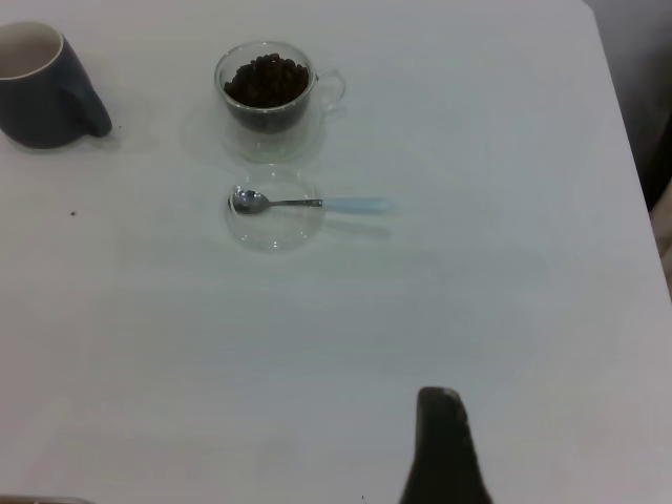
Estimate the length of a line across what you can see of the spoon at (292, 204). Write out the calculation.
True size ≈ 13.7 cm
Edge pixels: (229, 199), (382, 212)
Apparent size = √((382 - 229)² + (212 - 199)²) = 154 px
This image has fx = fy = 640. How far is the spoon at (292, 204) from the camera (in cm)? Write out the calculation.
Depth = focal length · true size / apparent size = 640 · 13.7 / 154 = 56.9 cm
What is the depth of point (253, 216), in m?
0.57
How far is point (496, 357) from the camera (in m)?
0.50
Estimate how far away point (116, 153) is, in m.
0.61
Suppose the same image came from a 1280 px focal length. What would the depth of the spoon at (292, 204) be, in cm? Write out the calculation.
Depth = focal length · true size / apparent size = 1280 · 13.7 / 154 = 113.9 cm
